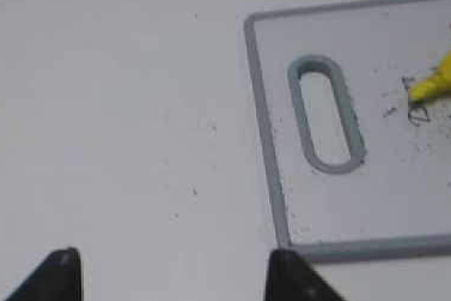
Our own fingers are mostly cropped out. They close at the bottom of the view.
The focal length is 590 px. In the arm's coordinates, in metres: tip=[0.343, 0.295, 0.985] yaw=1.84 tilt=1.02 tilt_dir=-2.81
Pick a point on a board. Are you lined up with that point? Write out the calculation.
Board: at (267, 133)
Going straight down, the gripper lands: below the picture
Offset right in the picture ≈ 0.052 m
Offset up in the picture ≈ 0.216 m
Picture right, in the arm's axes = (cos(yaw), sin(yaw)) = (cos(1.84), sin(1.84)) = (-0.266, 0.964)
Picture up, in the arm's axes = (-sin(yaw), cos(yaw)) = (-0.964, -0.266)
Move = offset right × picture right + offset up × picture up = 0.052 × (-0.266, 0.964) + 0.216 × (-0.964, -0.266) = (-0.222, -0.007) m
Goal = tip + move = (0.343, 0.295) + (-0.222, -0.007) = (0.121, 0.288) m
Length of the move = √((-0.222)² + (-0.007)²) = 0.222 m
Lined up (within 0.02 m)? 0.222 ≥ 0.02, so no
